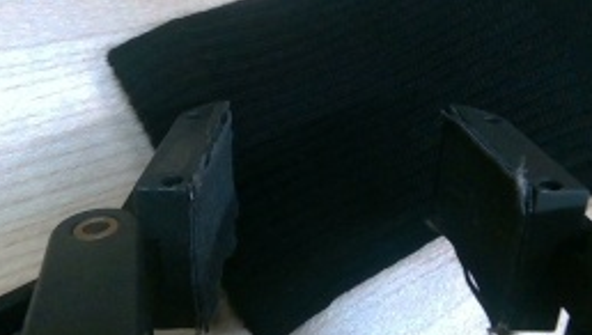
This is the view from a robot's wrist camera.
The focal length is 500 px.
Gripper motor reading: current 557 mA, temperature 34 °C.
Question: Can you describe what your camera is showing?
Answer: A black ribbed piece of fabric lies on a pale wood-grain surface, with my two dark gripper fingers open over it.

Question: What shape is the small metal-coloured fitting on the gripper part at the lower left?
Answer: Round, like a ring

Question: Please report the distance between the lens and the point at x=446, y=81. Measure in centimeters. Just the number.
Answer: 11.3

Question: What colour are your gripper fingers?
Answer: Black

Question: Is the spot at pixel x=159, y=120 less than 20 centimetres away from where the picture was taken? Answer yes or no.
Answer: yes

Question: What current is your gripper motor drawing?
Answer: 557 mA

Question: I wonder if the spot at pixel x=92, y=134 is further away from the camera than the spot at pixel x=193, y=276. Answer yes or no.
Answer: yes

